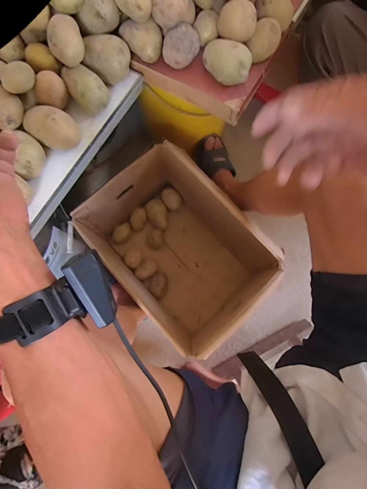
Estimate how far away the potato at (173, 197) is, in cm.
80.3
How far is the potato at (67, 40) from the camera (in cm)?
40.0
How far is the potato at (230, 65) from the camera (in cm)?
42.9
